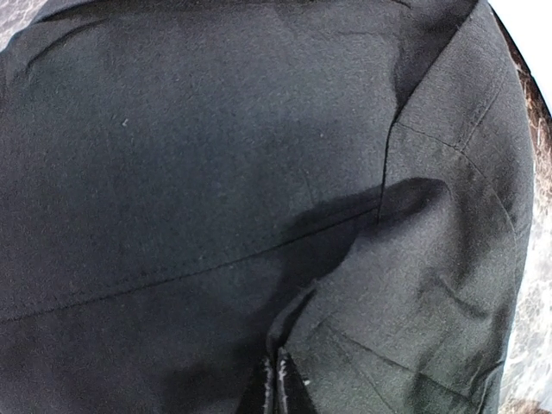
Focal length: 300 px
pixel 29,243 / pixel 243,20 distance (cm):
11.5
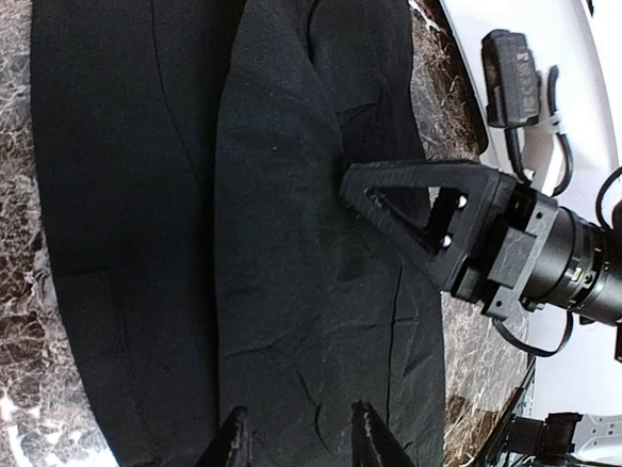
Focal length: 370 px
pixel 110,47 / pixel 479,34 distance (cm):
35.0
